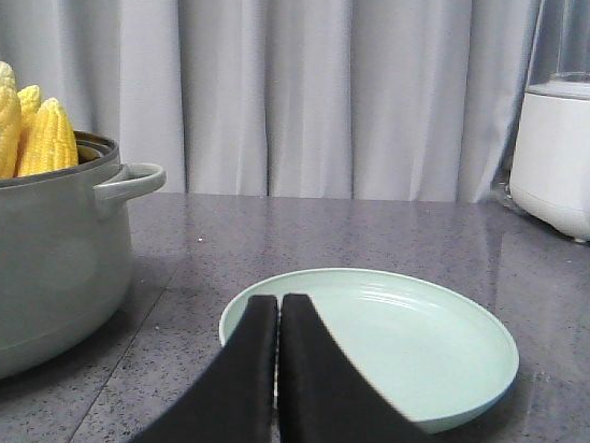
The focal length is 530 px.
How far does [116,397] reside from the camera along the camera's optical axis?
1.109 feet

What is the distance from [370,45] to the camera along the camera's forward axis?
0.746 metres

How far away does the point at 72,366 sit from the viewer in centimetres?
36.7

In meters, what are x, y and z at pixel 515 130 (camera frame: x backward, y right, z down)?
(-0.749, 0.304, -0.126)

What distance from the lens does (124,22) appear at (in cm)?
73.2

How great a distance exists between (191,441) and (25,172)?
0.379 metres

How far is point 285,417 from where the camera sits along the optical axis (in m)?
0.095

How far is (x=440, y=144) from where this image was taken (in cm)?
77.8

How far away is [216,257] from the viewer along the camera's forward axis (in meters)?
0.566

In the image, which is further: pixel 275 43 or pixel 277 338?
pixel 275 43

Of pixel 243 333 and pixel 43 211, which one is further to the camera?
pixel 43 211

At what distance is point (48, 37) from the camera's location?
752 mm

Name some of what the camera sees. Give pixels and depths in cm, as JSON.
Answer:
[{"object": "green plate", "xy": [399, 346], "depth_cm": 39.2}, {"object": "white appliance", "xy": [572, 163], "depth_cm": 60.8}]

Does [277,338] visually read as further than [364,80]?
No

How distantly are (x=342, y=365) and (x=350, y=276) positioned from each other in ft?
1.247

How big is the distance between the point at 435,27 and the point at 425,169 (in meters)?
0.198

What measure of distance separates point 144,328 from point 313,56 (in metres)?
0.479

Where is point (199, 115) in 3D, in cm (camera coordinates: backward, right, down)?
(-78.6, -14.2, -15.7)
